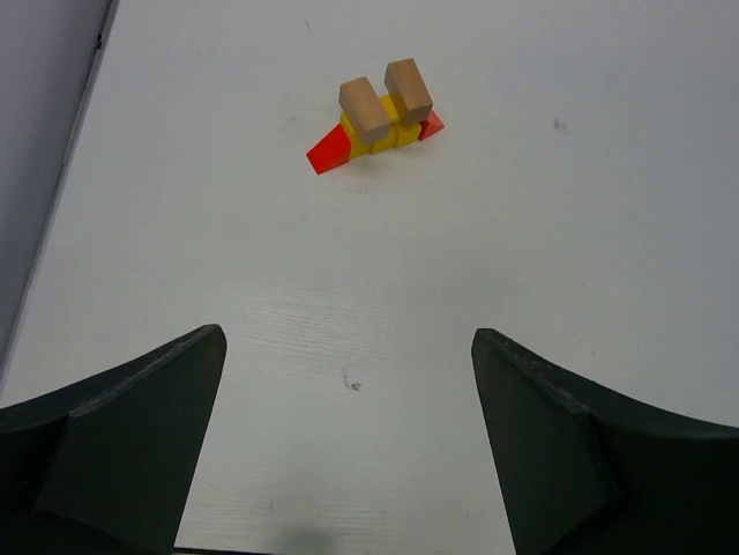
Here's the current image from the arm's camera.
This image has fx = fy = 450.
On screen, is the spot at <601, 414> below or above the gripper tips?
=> The spot at <601, 414> appears below the gripper tips in the photo.
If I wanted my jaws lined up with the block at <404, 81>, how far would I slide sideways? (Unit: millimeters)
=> My estimate is 38 mm to the right.
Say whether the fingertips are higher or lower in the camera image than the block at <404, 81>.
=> In the camera image, the fingertips appear lower than the block at <404, 81>.
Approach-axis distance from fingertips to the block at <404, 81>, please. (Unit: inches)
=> Looks like 11.8 in.
